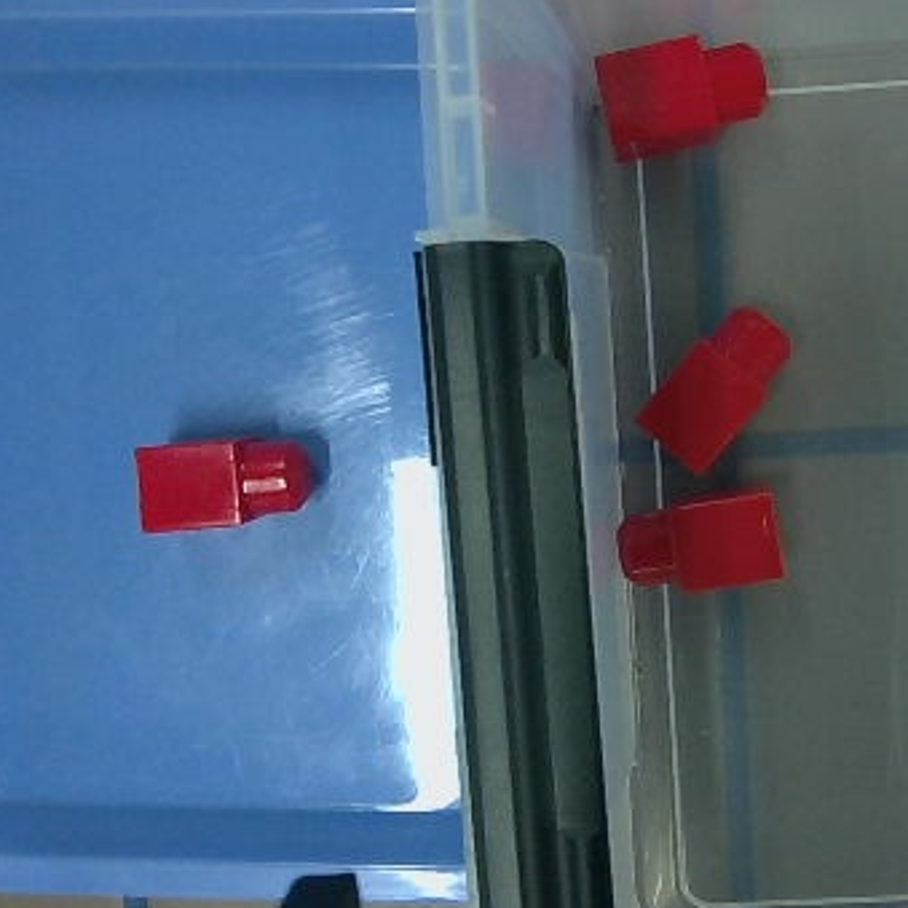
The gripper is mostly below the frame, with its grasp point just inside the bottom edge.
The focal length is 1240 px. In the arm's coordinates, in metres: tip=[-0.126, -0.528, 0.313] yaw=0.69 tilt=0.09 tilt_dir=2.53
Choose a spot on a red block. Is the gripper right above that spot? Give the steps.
Red block: at (716, 539)
Going straight down, the gripper lands at: (700, 598)
Error right in the image ≈ 0.007 m
Error up in the image ≈ 0.021 m
Image right, in the arm's axes = (cos(yaw), sin(yaw)) = (cos(0.69), sin(0.69)) = (0.771, 0.637)
Image up, in the arm's axes = (-sin(yaw), cos(yaw)) = (-0.637, 0.771)
Move = error right * image right + error up * image up = 0.007 * (0.771, 0.637) + 0.021 * (-0.637, 0.771) = (-0.008, 0.021) m
New position = tip + move = (-0.126, -0.528) + (-0.008, 0.021) = (-0.134, -0.507) m
Length of the move = sqrt((-0.008)^2 + 0.021^2) = 0.022 m
Lined up (within 0.02 m)? 0.022 >= 0.02, so no
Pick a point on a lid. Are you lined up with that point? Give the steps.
Lid: at (132, 196)
Going straight down, the gripper lands at: (700, 598)
Error right in the image ≈ -0.209 m
Error up in the image ≈ 0.150 m
Image right, in the arm's axes = (cos(yaw), sin(yaw)) = (cos(0.69), sin(0.69)) = (0.771, 0.637)
Image up, in the arm's axes = (-sin(yaw), cos(yaw)) = (-0.637, 0.771)
Move = error right * image right + error up * image up = -0.209 * (0.771, 0.637) + 0.150 * (-0.637, 0.771) = (-0.257, -0.017) m
New position = tip + move = (-0.126, -0.528) + (-0.257, -0.017) = (-0.383, -0.545) m
Length of the move = sqrt((-0.257)^2 + (-0.017)^2) = 0.258 m
Lined up (within 0.02 m)? 0.258 >= 0.02, so no
